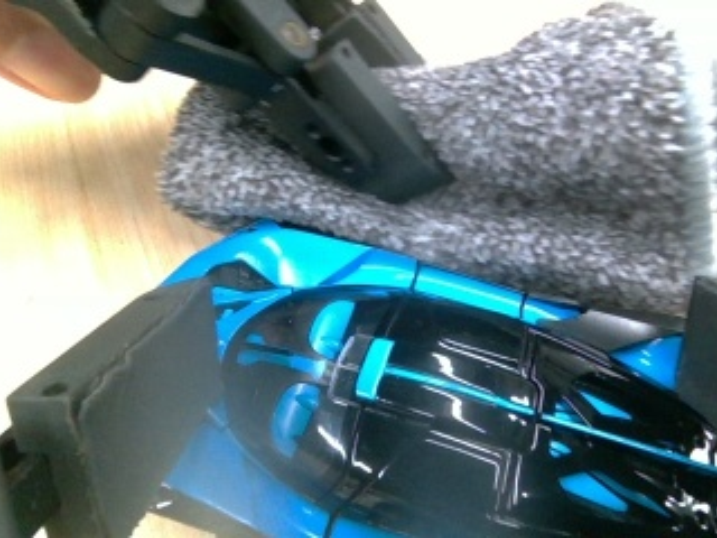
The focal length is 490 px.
Operator: The cloth at pixel (556,202) is how far from the camera?
A) 9.8 cm
B) 4.8 cm
C) 41.0 cm
D) 20.1 cm
Robot: A
Operator: The surface at (180,402): less than 4.6 cm from camera?
A) No
B) Yes
Robot: A
Operator: Relative to the car at pixel (433,370), how far back does the surface at (57,276) sit?
A) 3.1 cm
B) 12.1 cm
C) 6.1 cm
D) 1.5 cm
Robot: C
Operator: camera to the surface at (489,456) distance pls
A) 7.8 cm
B) 5.5 cm
C) 11.1 cm
D) 3.8 cm
Robot: A
Operator: Camera distance of the surface at (256,63)?
A) 13.1 cm
B) 8.9 cm
Robot: B
Operator: Guess how far the surface at (603,30) is from the lens.
A) 8.9 cm
B) 6.2 cm
C) 4.3 cm
Robot: A
Operator: Find the real distance, not the image one, between the car at pixel (433,370) and the cloth at pixel (556,202).
A) 19.5 cm
B) 40.7 cm
C) 9.3 cm
D) 4.5 cm
Robot: D
Operator: the depth at the surface at (617,108)?
A) 12.6 cm
B) 27.8 cm
C) 18.7 cm
D) 8.5 cm
Robot: D
